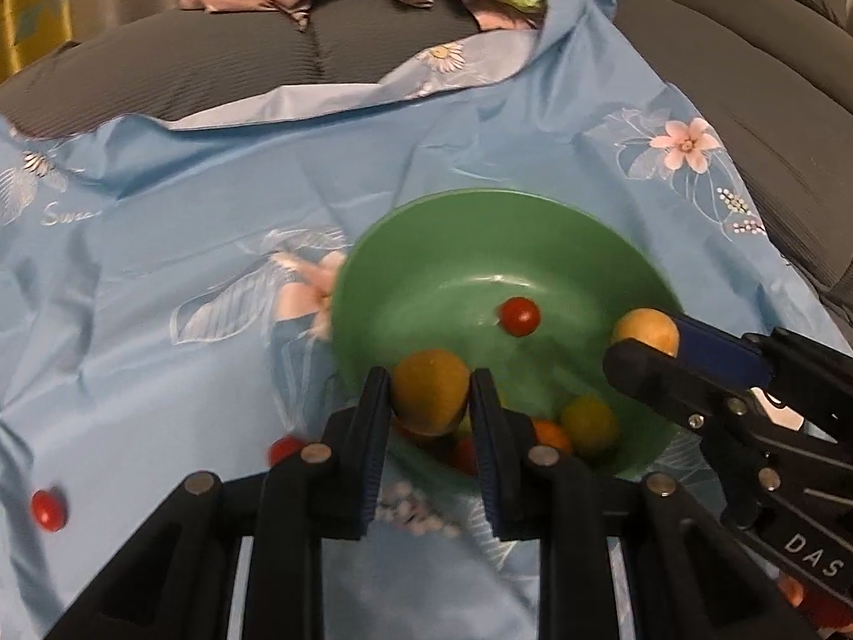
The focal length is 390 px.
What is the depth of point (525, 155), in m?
0.494
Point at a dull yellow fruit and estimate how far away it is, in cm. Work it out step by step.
Pixel: (427, 382)
Opposite edges: (427, 437), (431, 350)
Size in the image = sqrt((431 - 427)**2 + (437 - 350)**2) = 87 px
Actual size ~ 2.6 cm
Distance = focal length * actual size / size in the image = 390 * 2.6 / 87 = 11.7 cm
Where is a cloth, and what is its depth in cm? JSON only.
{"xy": [130, 330], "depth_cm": 21.0}
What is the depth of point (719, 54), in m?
0.496
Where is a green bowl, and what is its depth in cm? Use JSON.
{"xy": [427, 278], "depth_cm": 27.9}
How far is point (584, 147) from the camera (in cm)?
52.7
